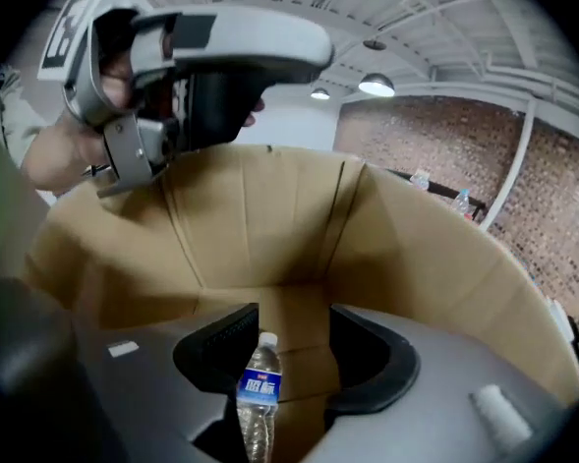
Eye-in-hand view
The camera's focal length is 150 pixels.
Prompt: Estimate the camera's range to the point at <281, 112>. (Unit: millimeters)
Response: About 4512 mm.

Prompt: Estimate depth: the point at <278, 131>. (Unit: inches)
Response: About 195 in.

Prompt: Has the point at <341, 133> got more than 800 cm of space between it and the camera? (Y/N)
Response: N.

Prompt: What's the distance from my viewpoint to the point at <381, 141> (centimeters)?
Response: About 289 cm.

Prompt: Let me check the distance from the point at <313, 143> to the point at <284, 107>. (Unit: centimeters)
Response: About 173 cm.

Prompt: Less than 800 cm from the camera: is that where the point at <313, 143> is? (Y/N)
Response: Y.

